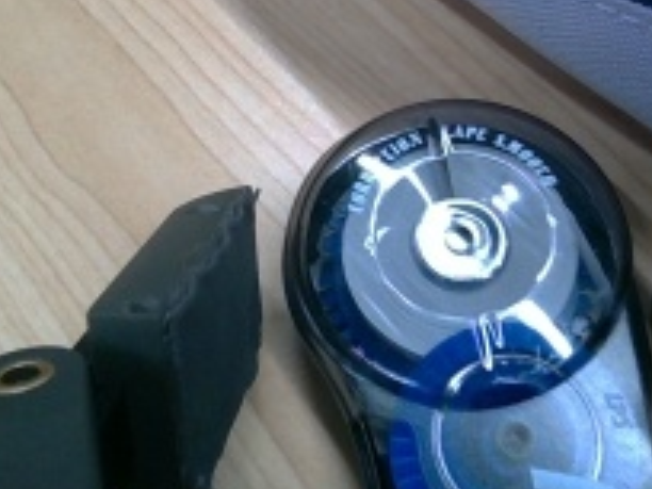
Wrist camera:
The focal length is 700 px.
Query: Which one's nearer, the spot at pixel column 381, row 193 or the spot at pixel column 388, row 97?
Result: spot at pixel column 381, row 193
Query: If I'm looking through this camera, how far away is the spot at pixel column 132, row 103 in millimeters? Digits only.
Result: 132
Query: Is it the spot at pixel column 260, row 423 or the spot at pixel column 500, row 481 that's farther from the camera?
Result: spot at pixel column 260, row 423
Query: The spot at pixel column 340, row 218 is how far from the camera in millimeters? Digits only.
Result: 90
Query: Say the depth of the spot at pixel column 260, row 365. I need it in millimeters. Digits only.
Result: 106
